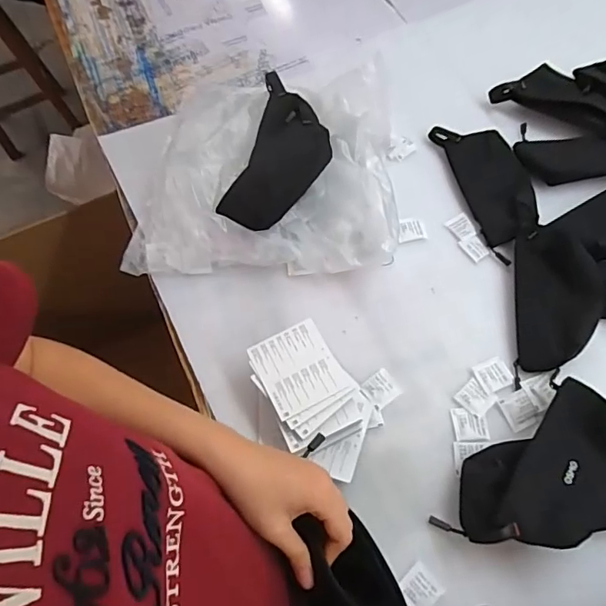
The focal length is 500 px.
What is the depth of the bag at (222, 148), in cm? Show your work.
Endpoints: (128, 243), (398, 241)
True size ≈ 40.0 cm
Size in the image = √((398 - 128)² + (243 - 241)²) = 270 px
Distance = focal length × true size / size in the image = 500 × 40.0 / 270 = 74.1 cm
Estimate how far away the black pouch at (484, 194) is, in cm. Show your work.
Endpoints: (437, 126), (502, 245)
True size ≈ 20.2 cm
Size in the image = √((502 - 437)² + (245 - 126)²) = 136 px
Distance = focal length × true size / size in the image = 500 × 20.2 / 136 = 74.3 cm
